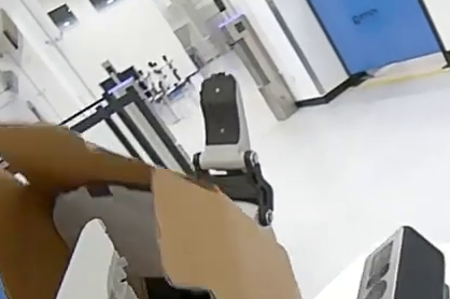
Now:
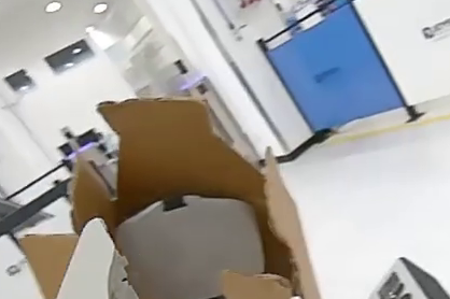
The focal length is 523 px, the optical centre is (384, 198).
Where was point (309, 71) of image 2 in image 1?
[347, 12]
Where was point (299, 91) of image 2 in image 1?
[336, 33]
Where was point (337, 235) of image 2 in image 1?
[368, 175]
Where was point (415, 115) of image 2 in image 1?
out of view
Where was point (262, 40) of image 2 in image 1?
out of view
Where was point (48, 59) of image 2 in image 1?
out of view
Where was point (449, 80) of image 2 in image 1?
out of view
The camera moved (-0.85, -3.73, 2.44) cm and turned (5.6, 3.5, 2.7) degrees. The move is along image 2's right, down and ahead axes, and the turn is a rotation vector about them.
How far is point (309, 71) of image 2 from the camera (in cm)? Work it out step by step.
In image 1: (347, 12)
Lens distortion: small
Without the rotation = (347, 12) rotated by (-5.6, -3.5, -2.7) degrees = (309, 69)
Disparity in y = 69 - 71 = -2 px, too small to triangulate
Depth ≈ 449.4 cm
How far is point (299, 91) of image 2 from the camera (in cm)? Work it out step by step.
In image 1: (336, 33)
Lens distortion: small
Without the rotation = (336, 33) rotated by (-5.6, -3.5, -2.7) degrees = (299, 90)
Disparity in y = 90 - 91 = -1 px, too small to triangulate
Depth ≈ 470.6 cm
